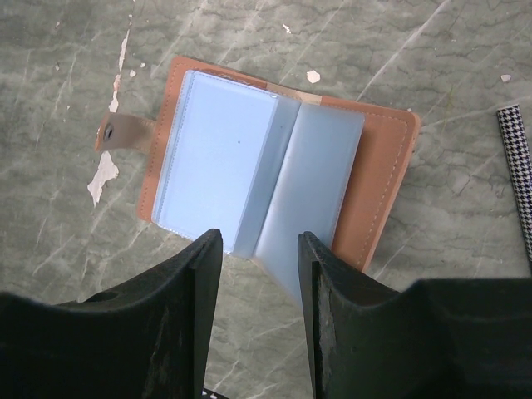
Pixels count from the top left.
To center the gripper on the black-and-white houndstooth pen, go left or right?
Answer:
Right.
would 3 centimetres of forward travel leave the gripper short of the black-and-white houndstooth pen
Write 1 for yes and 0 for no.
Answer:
1
